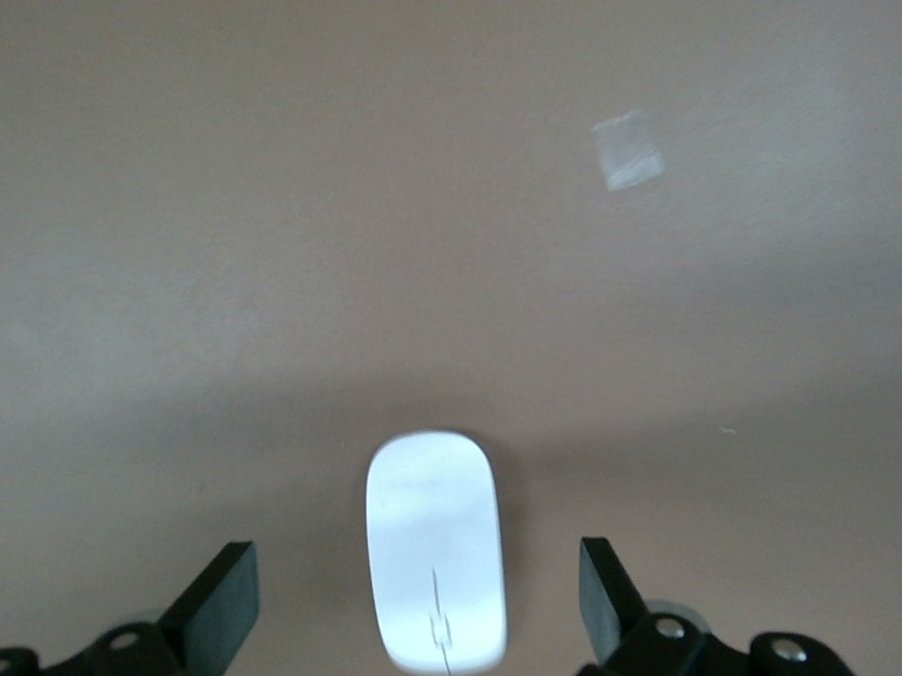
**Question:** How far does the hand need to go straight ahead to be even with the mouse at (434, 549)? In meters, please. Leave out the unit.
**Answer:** 0.086

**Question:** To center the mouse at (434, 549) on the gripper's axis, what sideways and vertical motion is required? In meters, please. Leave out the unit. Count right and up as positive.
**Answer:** (0.001, -0.041)

